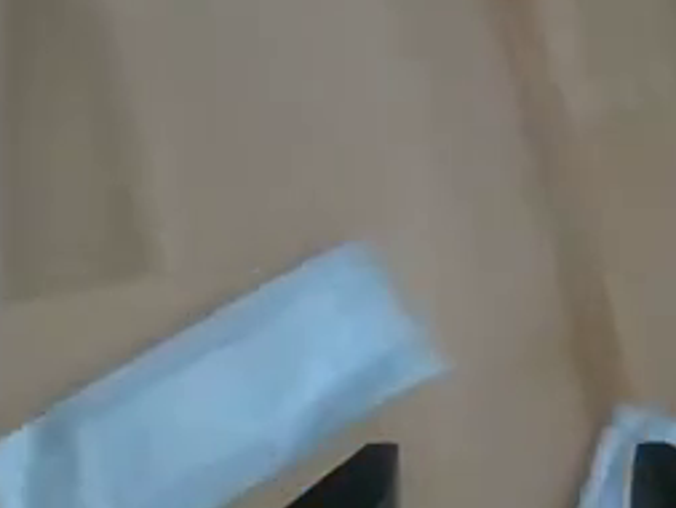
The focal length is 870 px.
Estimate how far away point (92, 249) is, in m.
0.172
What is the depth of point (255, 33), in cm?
18.3
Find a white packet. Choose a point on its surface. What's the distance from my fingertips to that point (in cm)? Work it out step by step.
Where the fingertips would meet: pixel (530, 474), depth ~ 10.9 cm
White packet: pixel (142, 455), depth ~ 16.8 cm
Forward = object depth - fingertip depth = 16.8 - 10.9 = 5.9 cm
Right of the fingertips ~ -7.0 cm
Down from the fingertips ~ 0.7 cm
Distance = sqrt(forward**2 + right**2 + down**2) = sqrt(5.9**2 + (-7.0)**2 + 0.7**2) = 9.2 cm
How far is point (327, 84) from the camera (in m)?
0.184
